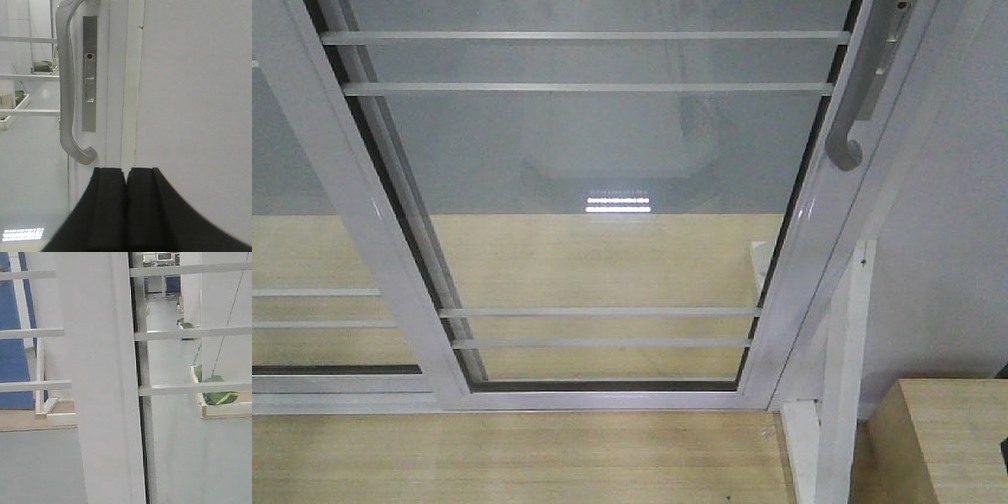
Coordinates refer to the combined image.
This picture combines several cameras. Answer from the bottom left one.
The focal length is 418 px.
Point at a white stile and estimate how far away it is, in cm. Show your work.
Pixel: (105, 396)
Edges: (74, 394), (136, 389)
Apparent size = sqrt((136 - 74)^2 + (394 - 389)^2) = 62 px
True size ≈ 7.7 cm
Depth = focal length * true size / apparent size = 418 * 7.7 / 62 = 51.9 cm
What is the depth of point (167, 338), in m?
0.485
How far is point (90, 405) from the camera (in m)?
0.516
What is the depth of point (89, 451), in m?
0.537
